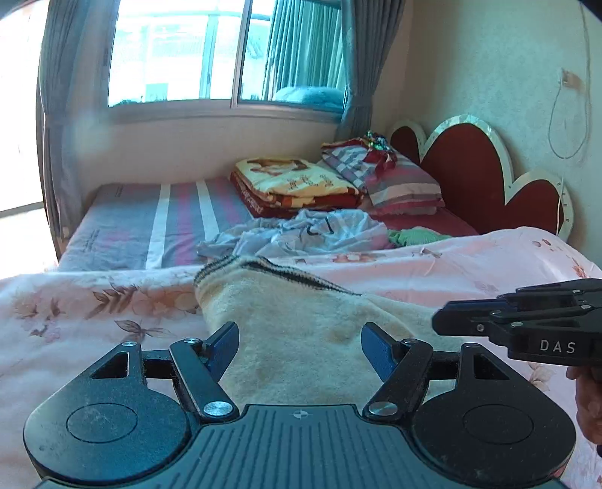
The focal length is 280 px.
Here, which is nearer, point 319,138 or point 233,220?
point 233,220

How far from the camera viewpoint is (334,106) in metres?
1.776

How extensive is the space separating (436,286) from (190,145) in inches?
59.46

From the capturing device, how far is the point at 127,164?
130.4 centimetres

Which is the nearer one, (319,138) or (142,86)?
(142,86)

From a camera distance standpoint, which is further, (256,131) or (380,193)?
(256,131)

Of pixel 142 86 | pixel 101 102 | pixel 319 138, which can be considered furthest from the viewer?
pixel 319 138

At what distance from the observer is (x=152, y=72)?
1.226 meters

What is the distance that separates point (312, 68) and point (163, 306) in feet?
7.683

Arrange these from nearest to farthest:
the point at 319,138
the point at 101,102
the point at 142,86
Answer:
1. the point at 101,102
2. the point at 142,86
3. the point at 319,138

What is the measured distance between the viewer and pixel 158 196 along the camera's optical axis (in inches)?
50.04

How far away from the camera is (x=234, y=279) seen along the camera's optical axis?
0.879 feet

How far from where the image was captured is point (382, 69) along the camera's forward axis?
1.592 metres

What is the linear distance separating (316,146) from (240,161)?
21.87 inches

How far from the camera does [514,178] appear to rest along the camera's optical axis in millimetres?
1154

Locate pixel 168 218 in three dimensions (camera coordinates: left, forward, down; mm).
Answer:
(563, 1084, -181)

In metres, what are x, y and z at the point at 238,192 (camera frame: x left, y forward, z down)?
(0.320, 1.376, -0.352)

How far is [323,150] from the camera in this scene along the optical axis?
1.790 metres

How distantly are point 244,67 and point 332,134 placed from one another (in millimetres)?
753

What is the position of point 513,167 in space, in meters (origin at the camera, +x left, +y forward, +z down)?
(-1.160, 1.154, -0.511)

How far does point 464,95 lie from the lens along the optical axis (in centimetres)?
132.5

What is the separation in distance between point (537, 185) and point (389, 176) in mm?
808

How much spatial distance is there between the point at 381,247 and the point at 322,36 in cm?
199.6
